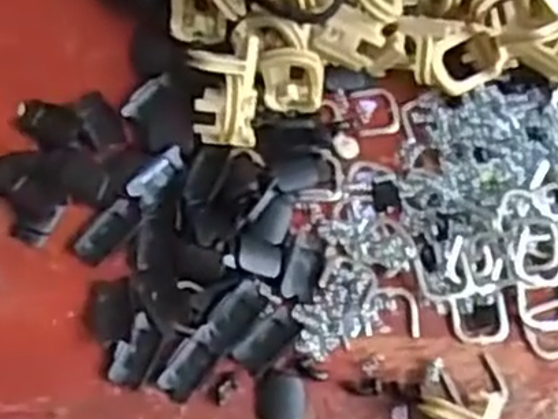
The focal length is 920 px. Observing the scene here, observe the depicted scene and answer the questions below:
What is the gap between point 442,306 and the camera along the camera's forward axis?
0.322 m

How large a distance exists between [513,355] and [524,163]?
68mm

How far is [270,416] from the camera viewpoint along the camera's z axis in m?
0.306

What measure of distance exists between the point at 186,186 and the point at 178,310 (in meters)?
0.043

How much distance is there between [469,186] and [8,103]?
0.171 m

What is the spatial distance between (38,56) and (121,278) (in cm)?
9.4

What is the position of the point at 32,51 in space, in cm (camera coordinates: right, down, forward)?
(-9.4, -6.0, 34.4)

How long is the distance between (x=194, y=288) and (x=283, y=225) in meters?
0.038

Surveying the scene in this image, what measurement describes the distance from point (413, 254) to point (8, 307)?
0.461 feet

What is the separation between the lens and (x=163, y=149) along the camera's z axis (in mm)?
331

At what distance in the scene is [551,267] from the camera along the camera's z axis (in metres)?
0.327

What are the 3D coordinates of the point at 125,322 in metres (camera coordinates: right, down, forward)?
(-0.051, 0.037, 0.307)

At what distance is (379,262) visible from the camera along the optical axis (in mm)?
324

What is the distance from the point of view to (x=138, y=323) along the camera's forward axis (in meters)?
0.307

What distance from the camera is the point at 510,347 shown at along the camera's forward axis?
1.052ft

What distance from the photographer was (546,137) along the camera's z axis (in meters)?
0.339

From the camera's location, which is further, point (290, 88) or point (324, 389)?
point (290, 88)

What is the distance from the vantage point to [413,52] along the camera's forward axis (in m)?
0.337

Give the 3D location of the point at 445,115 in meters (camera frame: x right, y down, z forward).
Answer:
(0.061, -0.035, 0.344)

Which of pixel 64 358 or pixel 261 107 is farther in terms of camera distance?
pixel 261 107
